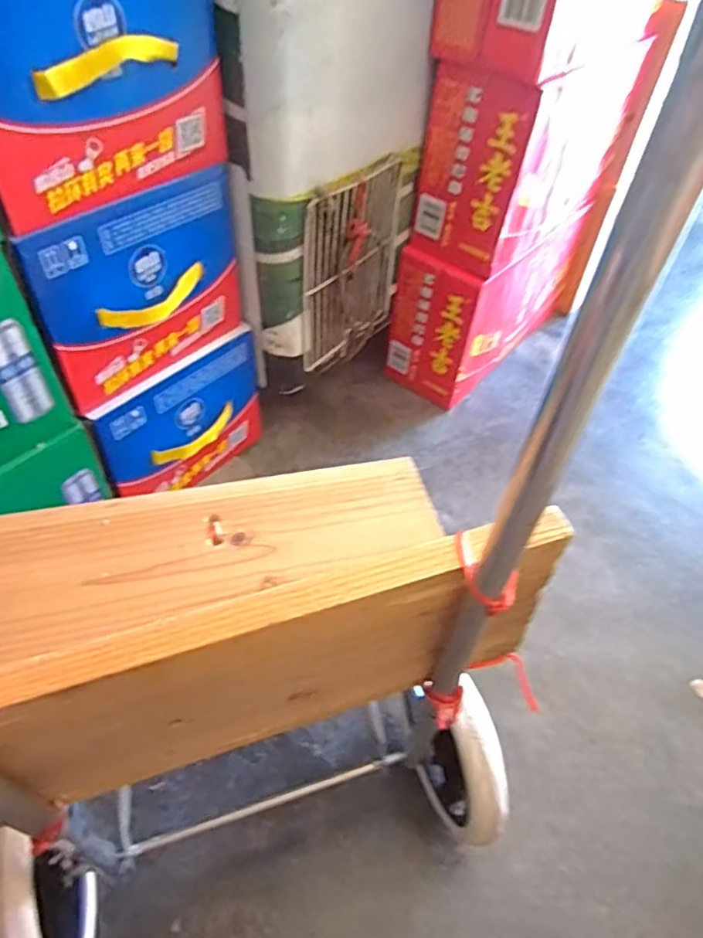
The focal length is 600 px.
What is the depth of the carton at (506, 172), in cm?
74.2
